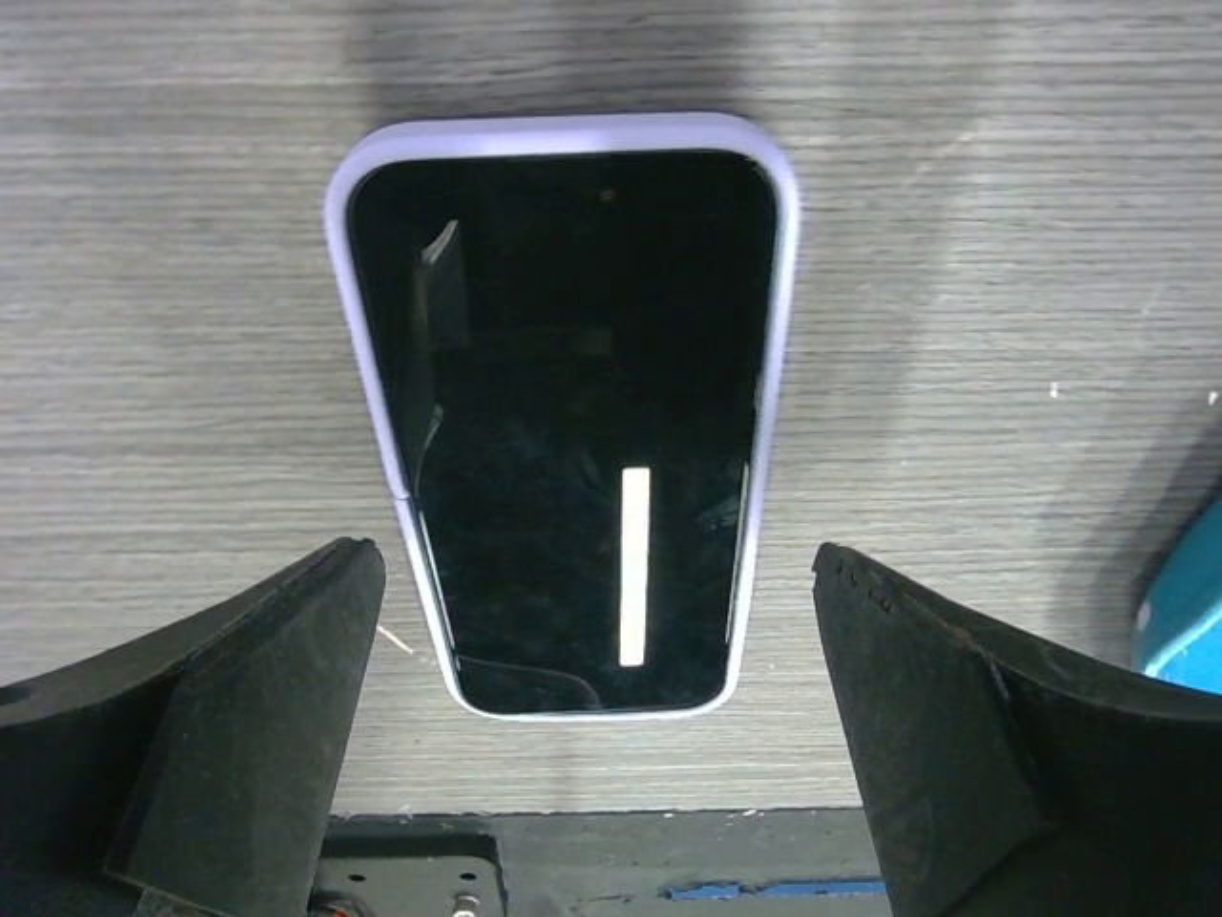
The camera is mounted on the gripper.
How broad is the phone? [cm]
Approx. 7.6 centimeters.
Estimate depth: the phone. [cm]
Approx. 12.6 centimeters.
